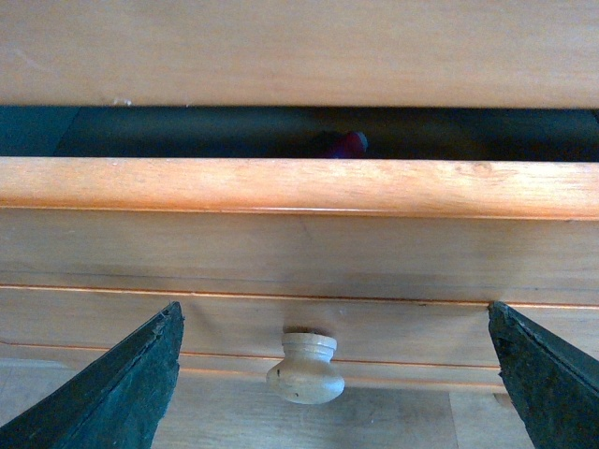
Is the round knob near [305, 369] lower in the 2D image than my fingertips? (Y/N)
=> Y
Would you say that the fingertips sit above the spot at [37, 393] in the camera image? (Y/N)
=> Y
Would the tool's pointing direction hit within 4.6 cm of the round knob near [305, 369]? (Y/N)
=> Y
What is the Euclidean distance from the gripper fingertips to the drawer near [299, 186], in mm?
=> 45
